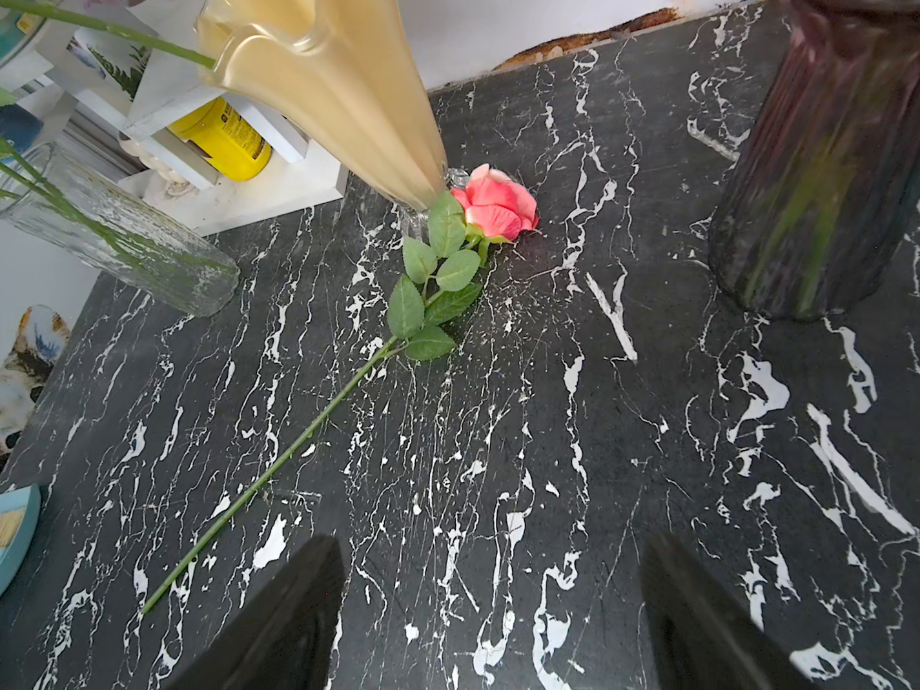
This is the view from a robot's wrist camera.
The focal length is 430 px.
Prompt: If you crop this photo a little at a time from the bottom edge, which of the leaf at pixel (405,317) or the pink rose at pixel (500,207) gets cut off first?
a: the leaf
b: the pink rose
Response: a

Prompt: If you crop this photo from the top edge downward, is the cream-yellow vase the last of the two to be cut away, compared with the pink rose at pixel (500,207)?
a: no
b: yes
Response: a

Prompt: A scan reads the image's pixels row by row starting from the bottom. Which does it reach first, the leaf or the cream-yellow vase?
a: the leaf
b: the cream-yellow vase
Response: a

